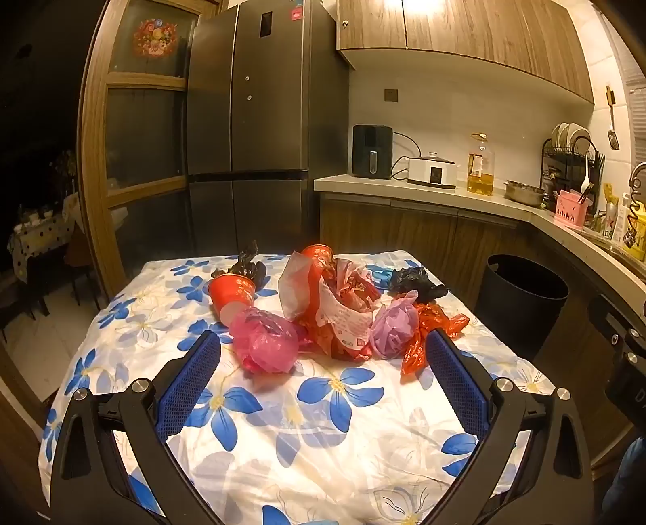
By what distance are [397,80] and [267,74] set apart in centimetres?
87.2

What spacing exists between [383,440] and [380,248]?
944 millimetres

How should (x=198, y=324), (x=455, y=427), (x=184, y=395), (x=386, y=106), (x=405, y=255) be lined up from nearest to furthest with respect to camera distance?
(x=184, y=395), (x=455, y=427), (x=198, y=324), (x=405, y=255), (x=386, y=106)

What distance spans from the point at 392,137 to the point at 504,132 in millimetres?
750

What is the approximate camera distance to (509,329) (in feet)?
1.25

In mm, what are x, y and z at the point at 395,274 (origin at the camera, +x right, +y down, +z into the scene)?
(146, 20, 478)

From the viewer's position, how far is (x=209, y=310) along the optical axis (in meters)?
0.40

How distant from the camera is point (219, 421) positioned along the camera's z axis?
21.2cm

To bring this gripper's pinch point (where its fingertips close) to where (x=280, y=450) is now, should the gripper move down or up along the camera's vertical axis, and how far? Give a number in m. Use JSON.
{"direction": "down", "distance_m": 0.149}

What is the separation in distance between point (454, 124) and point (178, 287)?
1602 mm

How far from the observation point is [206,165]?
1.10m

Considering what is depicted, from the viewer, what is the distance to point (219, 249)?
4.189 ft

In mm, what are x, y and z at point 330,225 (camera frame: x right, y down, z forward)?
(44, -179, 1144)

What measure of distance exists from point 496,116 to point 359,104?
890mm

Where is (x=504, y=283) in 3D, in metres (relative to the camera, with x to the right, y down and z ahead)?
(0.352, 0.037, 0.385)

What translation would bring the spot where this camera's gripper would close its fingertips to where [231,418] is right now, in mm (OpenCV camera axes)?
(-97, 130, 88)

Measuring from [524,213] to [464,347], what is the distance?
842 millimetres

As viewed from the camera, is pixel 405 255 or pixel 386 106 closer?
pixel 405 255

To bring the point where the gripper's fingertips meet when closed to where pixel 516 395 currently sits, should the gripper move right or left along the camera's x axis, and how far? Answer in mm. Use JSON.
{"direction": "right", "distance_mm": 63}

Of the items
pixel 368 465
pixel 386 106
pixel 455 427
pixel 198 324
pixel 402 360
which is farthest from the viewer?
pixel 386 106

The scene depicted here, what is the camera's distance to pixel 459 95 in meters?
1.09

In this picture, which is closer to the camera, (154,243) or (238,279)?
(238,279)

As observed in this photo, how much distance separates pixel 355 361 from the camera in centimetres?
31.5

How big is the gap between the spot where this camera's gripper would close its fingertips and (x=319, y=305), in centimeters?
16.4

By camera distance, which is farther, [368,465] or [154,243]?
[154,243]

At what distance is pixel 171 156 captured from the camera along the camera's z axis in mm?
1159

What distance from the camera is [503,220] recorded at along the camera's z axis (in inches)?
33.13
